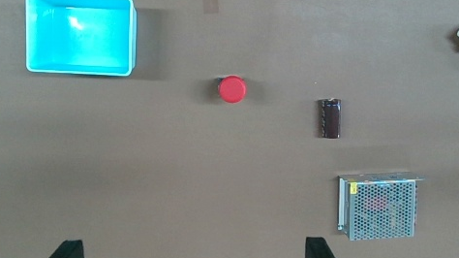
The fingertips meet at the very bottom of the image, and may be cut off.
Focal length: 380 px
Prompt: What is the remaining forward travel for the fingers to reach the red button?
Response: 14.6 inches

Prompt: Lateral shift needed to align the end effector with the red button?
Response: Right by 1.0 inches

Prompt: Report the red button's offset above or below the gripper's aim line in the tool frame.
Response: Up by 2.2 inches

